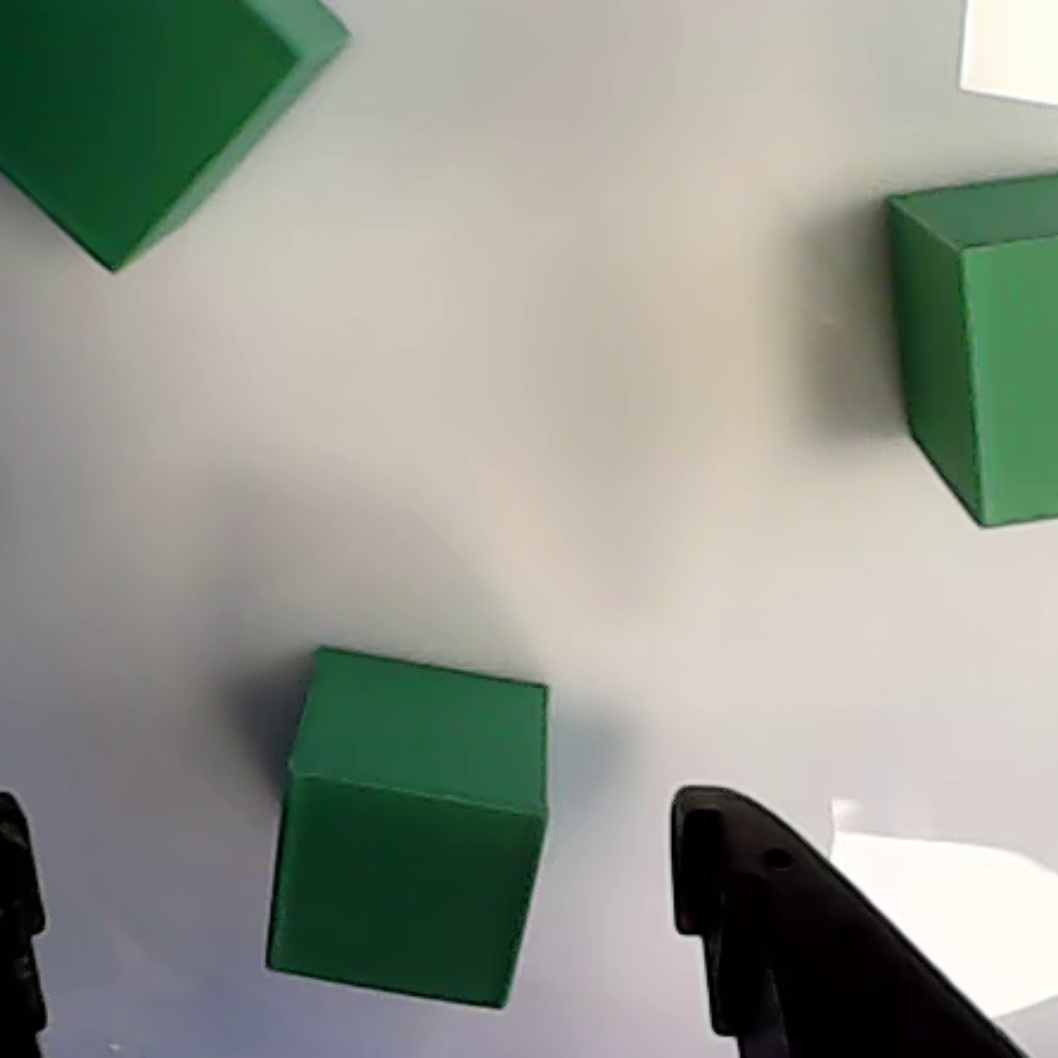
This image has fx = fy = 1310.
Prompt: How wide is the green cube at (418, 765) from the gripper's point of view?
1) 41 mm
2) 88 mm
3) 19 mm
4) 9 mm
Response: 3

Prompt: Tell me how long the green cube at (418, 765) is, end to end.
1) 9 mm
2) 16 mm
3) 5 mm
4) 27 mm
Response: 4

